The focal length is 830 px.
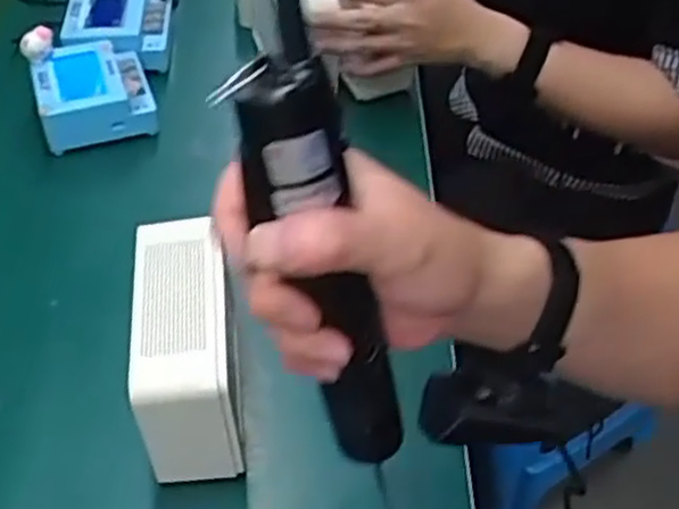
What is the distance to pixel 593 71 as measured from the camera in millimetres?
720

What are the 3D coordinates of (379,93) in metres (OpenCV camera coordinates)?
(0.037, -0.150, 0.777)

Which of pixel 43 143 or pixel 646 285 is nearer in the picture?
pixel 646 285

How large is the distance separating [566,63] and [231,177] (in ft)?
1.55

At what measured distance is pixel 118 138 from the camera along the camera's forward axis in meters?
0.74

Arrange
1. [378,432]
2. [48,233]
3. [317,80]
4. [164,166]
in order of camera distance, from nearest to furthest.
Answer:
[317,80] → [378,432] → [48,233] → [164,166]

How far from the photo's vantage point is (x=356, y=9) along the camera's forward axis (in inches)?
27.61

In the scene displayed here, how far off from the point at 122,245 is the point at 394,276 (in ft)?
1.34

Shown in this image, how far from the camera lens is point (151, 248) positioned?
1.688 feet

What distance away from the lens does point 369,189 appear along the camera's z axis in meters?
0.33

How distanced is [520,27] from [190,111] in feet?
0.99

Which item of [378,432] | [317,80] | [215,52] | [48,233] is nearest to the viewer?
[317,80]

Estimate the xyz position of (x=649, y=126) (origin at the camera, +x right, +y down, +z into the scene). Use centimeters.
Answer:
(26.8, -11.1, 72.8)

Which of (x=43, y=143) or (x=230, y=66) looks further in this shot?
(x=230, y=66)

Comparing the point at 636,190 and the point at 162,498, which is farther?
the point at 636,190

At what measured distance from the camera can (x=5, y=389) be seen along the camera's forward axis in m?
0.56

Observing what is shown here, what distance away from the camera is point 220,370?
45.3cm

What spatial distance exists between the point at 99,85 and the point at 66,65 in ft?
0.15

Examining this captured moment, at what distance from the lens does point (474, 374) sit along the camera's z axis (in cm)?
40.4

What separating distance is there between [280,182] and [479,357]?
0.523 ft

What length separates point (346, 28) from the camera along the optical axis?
710mm

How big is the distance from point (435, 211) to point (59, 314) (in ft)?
1.21

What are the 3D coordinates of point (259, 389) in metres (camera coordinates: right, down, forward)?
(-0.053, 0.090, 0.554)
